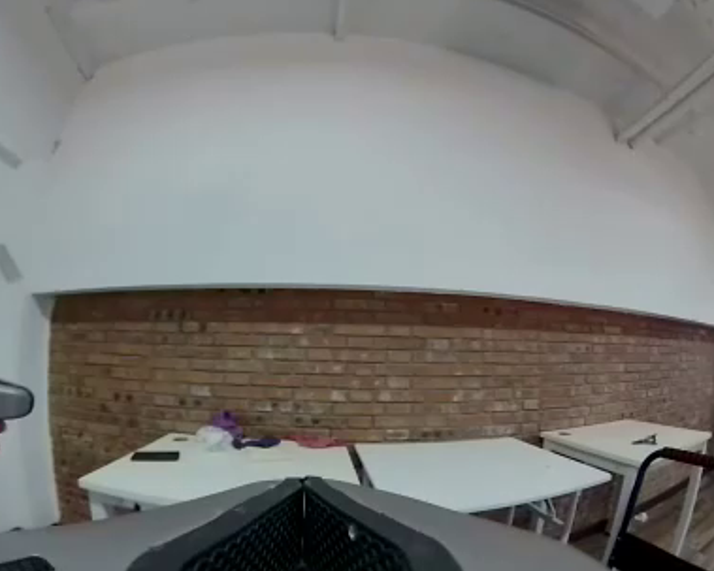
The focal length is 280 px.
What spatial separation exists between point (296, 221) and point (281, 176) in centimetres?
23.5

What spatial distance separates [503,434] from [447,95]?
5.943 ft

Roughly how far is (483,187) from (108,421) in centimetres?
217.5

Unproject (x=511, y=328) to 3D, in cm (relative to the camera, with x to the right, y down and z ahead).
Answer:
(77.9, 19.1, 137.6)

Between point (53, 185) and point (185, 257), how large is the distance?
1.058 m

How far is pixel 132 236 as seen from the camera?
1.054m

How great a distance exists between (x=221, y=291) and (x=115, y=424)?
864 mm

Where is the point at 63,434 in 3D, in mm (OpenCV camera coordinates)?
(-1533, 722, 865)

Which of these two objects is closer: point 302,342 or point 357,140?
point 302,342

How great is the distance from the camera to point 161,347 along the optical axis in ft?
3.573

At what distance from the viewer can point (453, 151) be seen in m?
1.416

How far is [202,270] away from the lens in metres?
1.068

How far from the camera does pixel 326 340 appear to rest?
3.996 ft

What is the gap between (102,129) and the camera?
3.860 ft

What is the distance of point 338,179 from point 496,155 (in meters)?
0.874

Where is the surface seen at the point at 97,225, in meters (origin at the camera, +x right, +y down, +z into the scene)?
(-1.216, -0.357, 1.039)

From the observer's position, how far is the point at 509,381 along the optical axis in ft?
4.279

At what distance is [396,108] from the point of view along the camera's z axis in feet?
4.710

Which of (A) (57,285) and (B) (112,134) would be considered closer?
(A) (57,285)

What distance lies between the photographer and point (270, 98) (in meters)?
1.335
